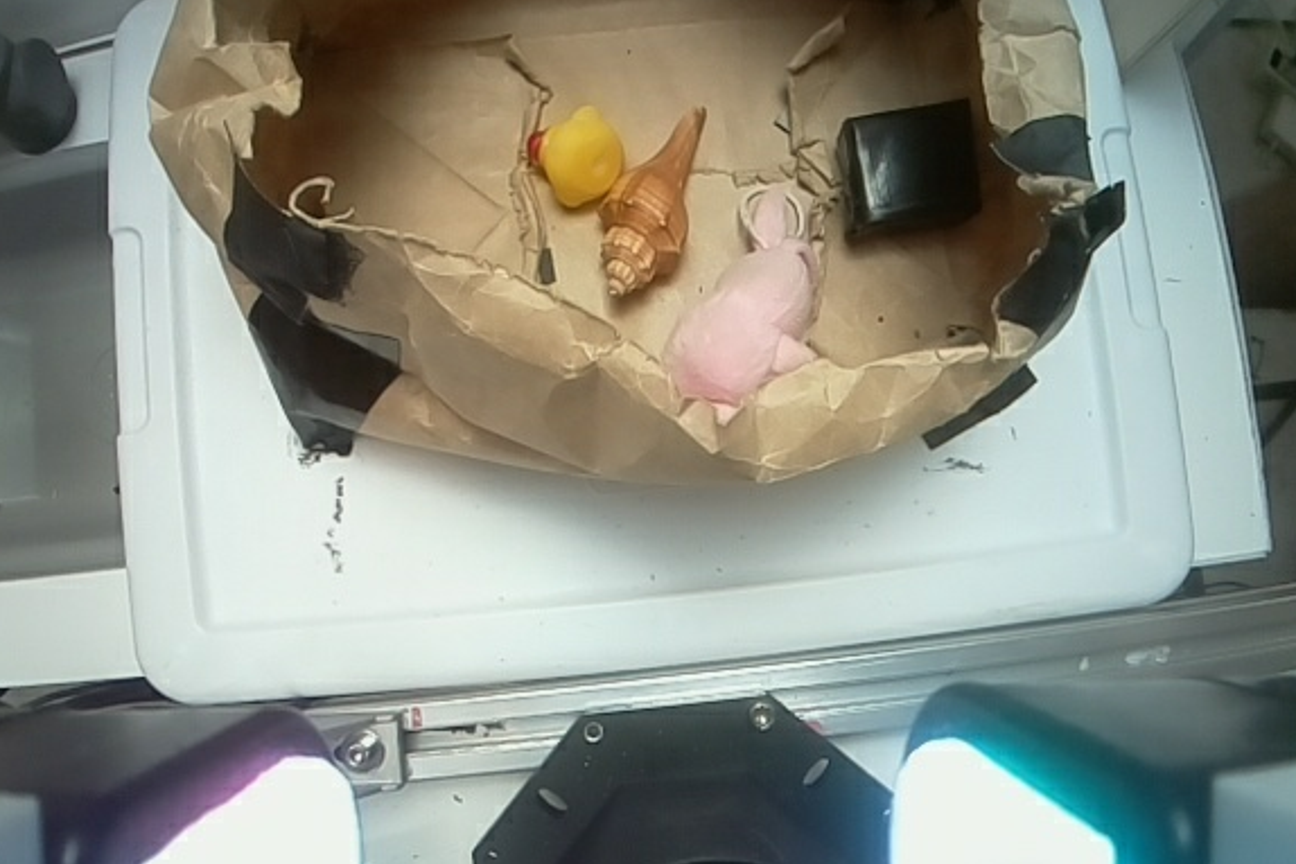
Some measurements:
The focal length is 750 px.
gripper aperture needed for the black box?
Approximately 5.0 cm
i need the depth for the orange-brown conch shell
Approximately 27.5 cm
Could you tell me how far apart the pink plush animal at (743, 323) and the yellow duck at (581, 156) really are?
Approximately 9.1 cm
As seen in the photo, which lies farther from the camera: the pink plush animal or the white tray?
The white tray
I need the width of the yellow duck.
Approximately 3.3 cm
